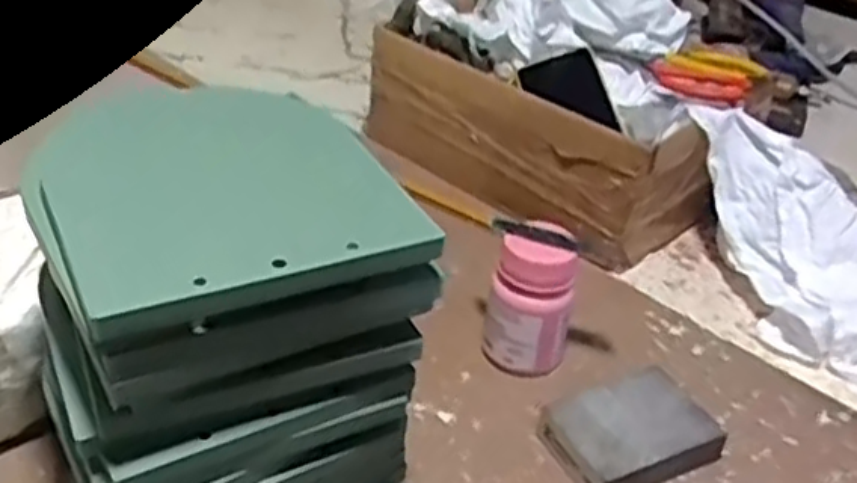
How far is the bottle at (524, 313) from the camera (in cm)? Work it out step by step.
Edges: (540, 241), (517, 375)
Real size ≈ 9.4 cm
Size in pixels = √((540 − 517)² + (375 − 241)²) = 136 px
Focal length ≈ 910 px
Distance from the camera = focal length × real size / size in pixels = 910 × 9.4 / 136 = 62.9 cm
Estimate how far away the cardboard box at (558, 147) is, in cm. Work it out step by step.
Edges: (369, 106), (704, 211)
Real size ≈ 33.0 cm
Size in pixels = √((704 − 369)² + (211 − 106)²) = 351 px
Distance from the camera = focal length × real size / size in pixels = 910 × 33.0 / 351 = 85.6 cm
